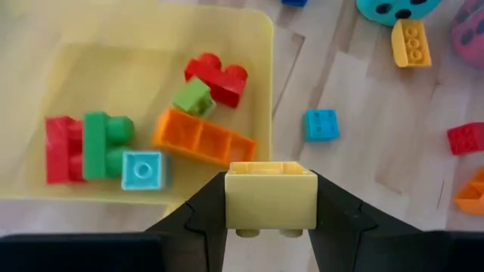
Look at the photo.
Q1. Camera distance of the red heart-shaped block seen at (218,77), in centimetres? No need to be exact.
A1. 26 cm

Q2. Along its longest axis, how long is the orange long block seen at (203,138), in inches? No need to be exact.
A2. 4 in

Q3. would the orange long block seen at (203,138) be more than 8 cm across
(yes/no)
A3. no

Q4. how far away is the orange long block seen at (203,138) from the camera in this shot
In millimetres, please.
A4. 235 mm

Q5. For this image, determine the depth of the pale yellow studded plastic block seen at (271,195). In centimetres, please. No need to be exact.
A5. 8 cm

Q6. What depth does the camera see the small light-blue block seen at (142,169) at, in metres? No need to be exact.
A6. 0.22 m

